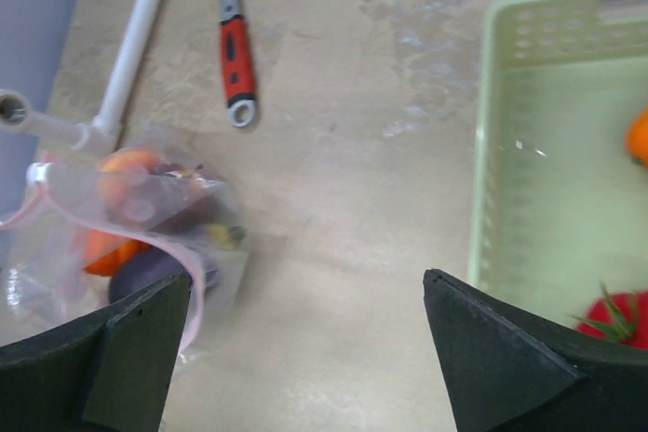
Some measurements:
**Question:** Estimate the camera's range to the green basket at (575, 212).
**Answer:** 29.6 cm.

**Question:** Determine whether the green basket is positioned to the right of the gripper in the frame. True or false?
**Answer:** True.

